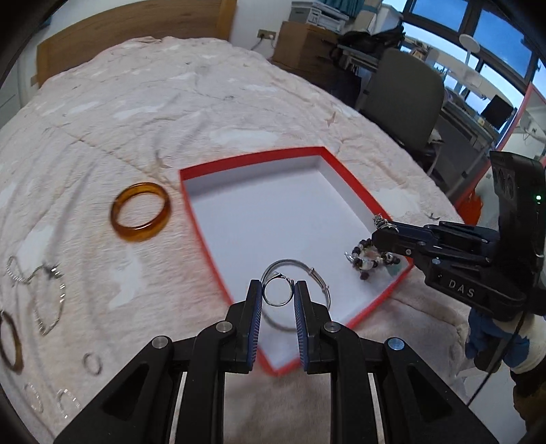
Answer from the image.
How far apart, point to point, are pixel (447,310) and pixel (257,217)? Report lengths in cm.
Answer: 28.9 centimeters.
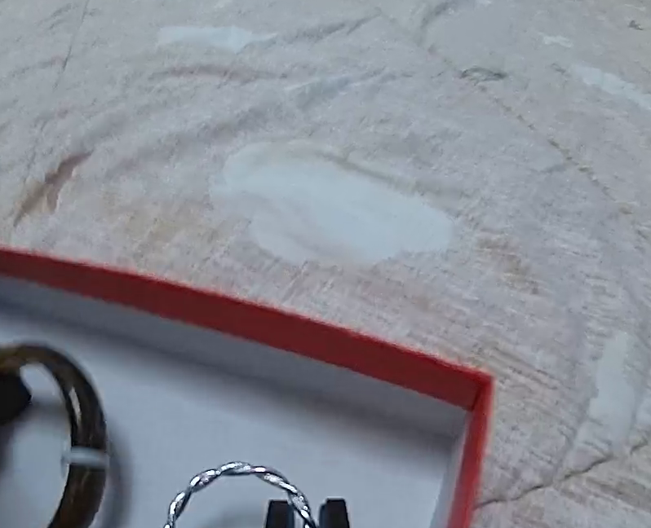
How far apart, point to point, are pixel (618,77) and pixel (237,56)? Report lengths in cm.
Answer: 34.4 centimeters.
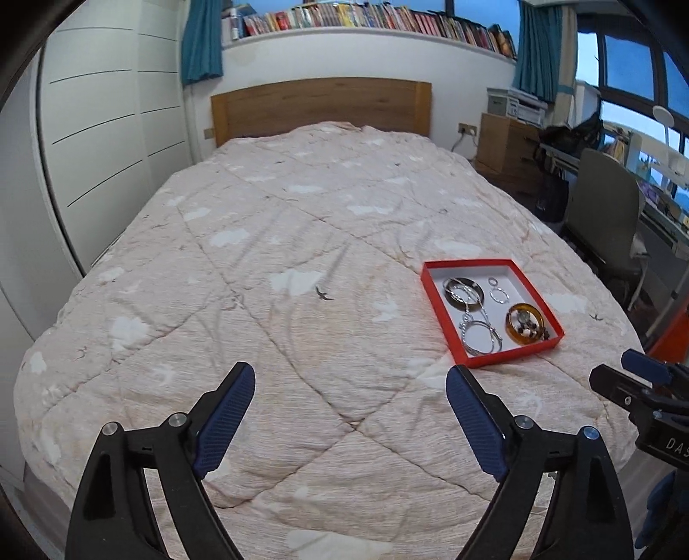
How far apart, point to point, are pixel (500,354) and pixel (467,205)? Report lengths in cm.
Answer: 60.7 centimeters.
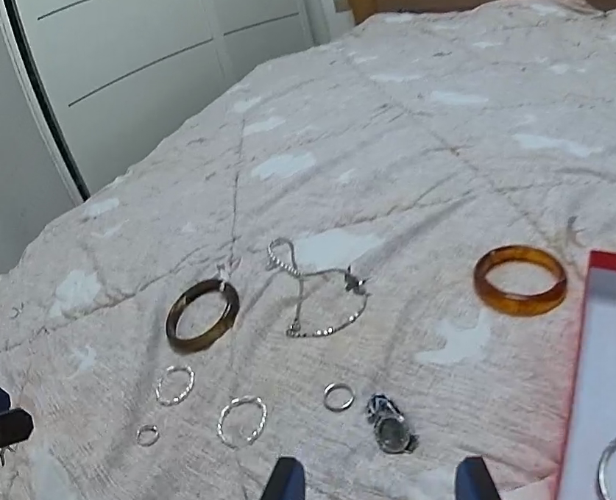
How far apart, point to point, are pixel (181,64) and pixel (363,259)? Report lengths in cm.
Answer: 134.9 centimeters.
